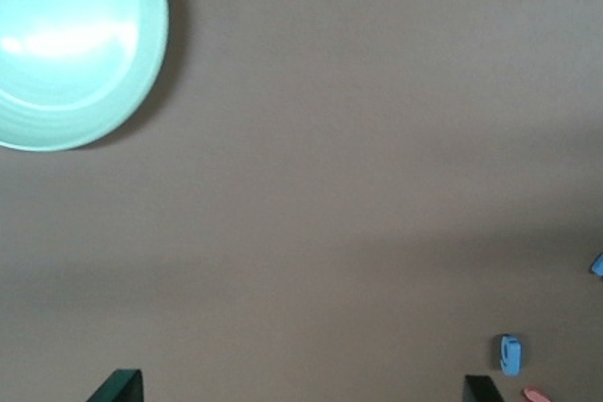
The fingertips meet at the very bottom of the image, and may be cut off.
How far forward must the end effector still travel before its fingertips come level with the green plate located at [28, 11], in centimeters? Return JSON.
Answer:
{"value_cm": 25}
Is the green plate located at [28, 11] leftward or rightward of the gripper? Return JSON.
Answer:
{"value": "left"}
